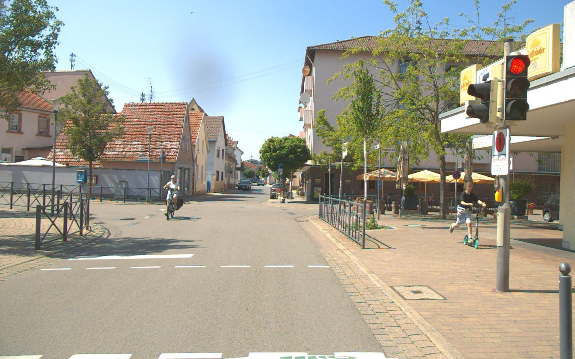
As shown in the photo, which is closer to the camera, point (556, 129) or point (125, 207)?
point (556, 129)

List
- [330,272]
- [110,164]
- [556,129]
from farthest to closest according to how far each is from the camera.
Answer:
[110,164] > [556,129] > [330,272]

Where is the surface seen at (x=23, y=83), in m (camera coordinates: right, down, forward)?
(-6.32, -2.09, 11.39)

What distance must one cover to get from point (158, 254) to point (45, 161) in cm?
3201

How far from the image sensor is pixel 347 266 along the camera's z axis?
8.39m

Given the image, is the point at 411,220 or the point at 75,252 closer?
the point at 75,252

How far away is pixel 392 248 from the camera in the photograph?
10.7m

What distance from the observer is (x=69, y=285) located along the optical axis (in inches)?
269

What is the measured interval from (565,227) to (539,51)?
4297mm

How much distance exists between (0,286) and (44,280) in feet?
2.07

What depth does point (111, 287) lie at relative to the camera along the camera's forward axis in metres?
6.67

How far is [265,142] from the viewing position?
127 feet

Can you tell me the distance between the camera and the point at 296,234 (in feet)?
45.9

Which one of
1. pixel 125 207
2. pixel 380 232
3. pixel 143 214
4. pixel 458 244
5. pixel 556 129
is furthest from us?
pixel 125 207

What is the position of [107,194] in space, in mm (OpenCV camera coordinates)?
(-12992, 1185, 34020)

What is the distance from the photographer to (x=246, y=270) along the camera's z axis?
7915mm

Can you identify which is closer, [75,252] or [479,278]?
[479,278]

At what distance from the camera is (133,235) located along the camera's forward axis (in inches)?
553

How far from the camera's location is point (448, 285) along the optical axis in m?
6.96

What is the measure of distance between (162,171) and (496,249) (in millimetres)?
26558

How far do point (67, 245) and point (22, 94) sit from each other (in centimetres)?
466

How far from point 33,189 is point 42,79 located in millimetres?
25901

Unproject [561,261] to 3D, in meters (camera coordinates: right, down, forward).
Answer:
(4.89, 1.47, 8.79)
